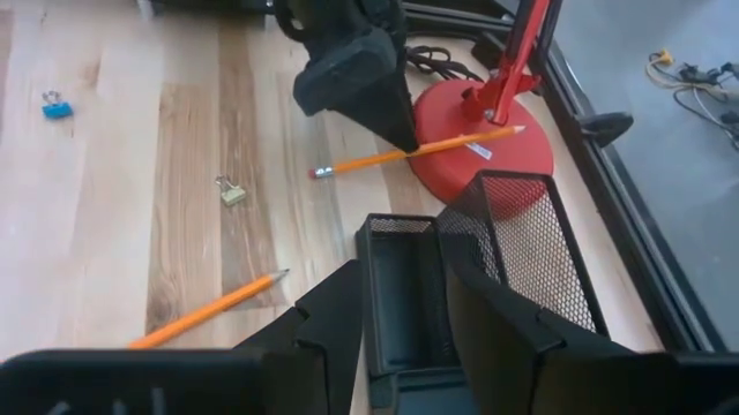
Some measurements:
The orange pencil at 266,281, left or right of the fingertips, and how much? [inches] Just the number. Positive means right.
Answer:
-3.2
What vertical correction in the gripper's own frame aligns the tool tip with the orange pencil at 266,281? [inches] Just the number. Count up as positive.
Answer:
-3.1
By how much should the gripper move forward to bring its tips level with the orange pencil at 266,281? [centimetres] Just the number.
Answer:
12.3
